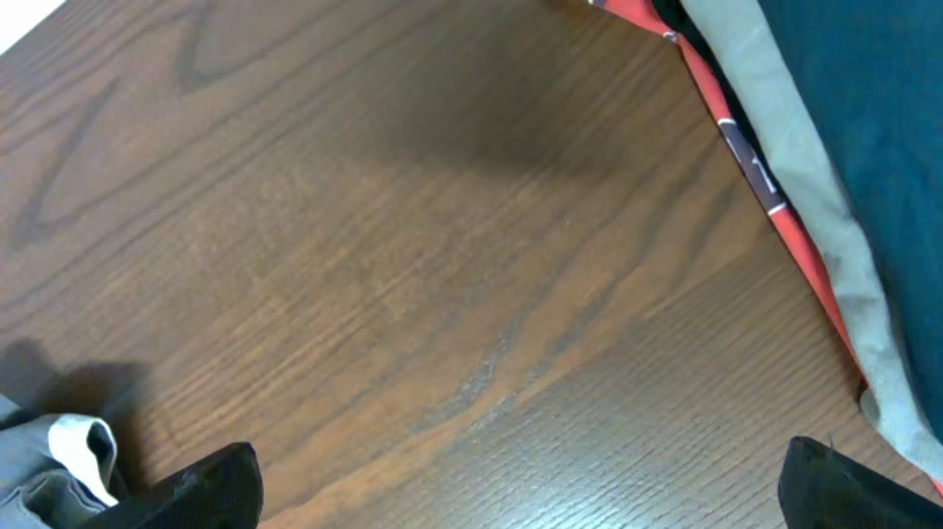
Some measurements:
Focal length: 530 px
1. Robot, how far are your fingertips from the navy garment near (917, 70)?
~208 millimetres.
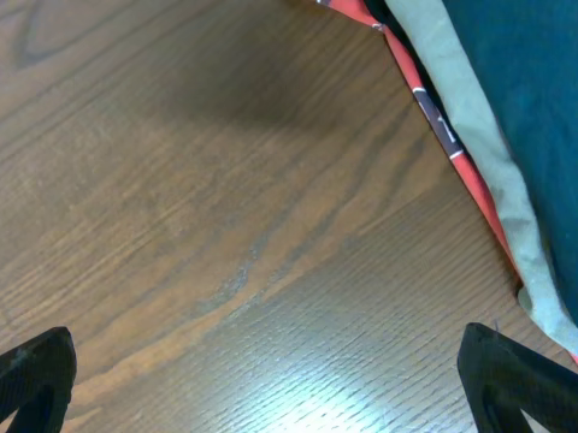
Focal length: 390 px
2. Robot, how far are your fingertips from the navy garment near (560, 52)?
~208 millimetres.
